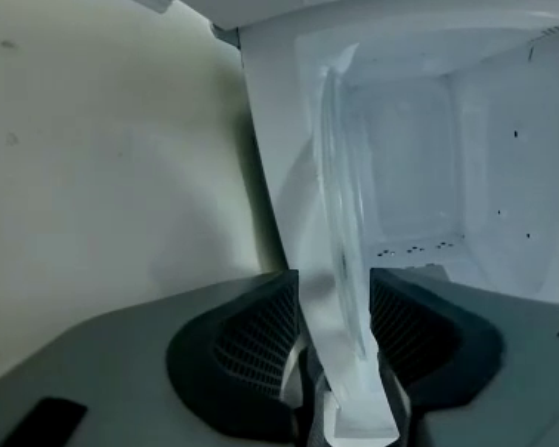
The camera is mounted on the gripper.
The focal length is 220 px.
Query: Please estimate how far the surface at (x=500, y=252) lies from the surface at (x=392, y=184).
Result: 19.5 centimeters.
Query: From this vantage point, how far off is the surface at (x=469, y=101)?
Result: 20.8 centimeters.
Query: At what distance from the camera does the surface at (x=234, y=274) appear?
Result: 12.3 centimeters.
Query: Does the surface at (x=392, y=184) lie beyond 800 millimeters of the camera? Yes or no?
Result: No.
